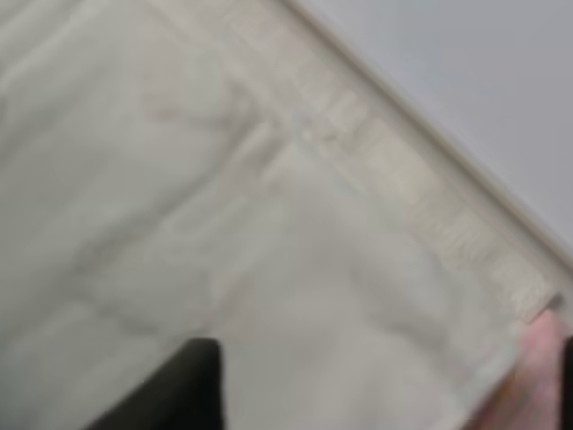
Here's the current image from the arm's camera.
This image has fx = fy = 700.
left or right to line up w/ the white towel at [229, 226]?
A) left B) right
A
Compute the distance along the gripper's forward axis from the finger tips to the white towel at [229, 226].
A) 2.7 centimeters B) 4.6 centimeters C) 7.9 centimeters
C
